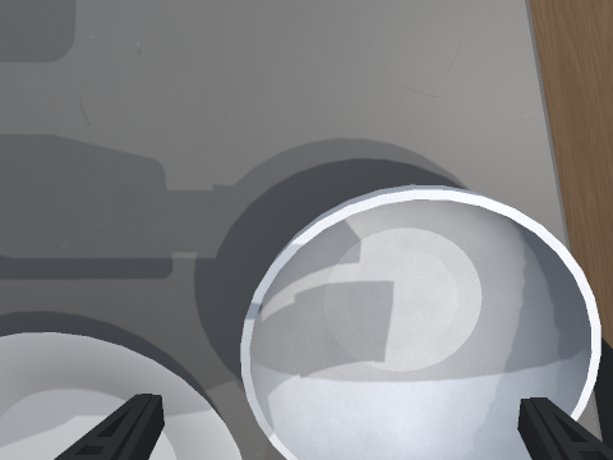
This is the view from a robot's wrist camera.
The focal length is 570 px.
Quick check: how far is the bowl seen at 416,330 from the spot at pixel 474,68? -> 10.5 cm.
The bowl seen at 416,330 closer than 10 cm to the lens? Yes or no? -> No.
Estimate depth: the spot at pixel 244,164. -> 21.9 cm.
How far from the camera would you say the spot at pixel 183,290 is? -> 23.7 cm.
